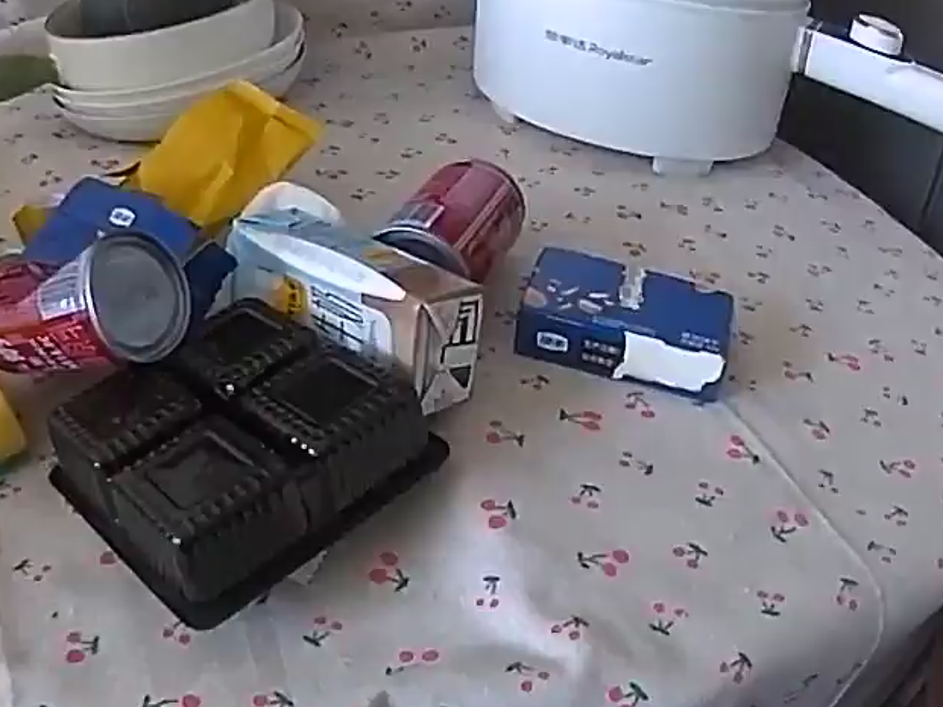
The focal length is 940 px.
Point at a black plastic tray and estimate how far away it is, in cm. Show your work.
Pixel: (246, 455)
Endpoints: (104, 541), (364, 356)
Size in the image = √((364 − 104)² + (541 − 356)²) = 319 px
True size ≈ 11.0 cm
Distance from the camera = focal length × true size ÷ size in the image = 940 × 11.0 ÷ 319 = 32.4 cm
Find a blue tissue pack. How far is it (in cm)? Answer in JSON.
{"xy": [626, 322], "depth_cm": 36.6}
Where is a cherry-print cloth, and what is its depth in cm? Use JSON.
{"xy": [375, 668], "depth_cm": 29.4}
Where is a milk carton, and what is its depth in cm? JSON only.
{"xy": [368, 296], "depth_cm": 33.2}
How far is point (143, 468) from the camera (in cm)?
30.0
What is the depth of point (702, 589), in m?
0.293
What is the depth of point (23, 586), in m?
0.317
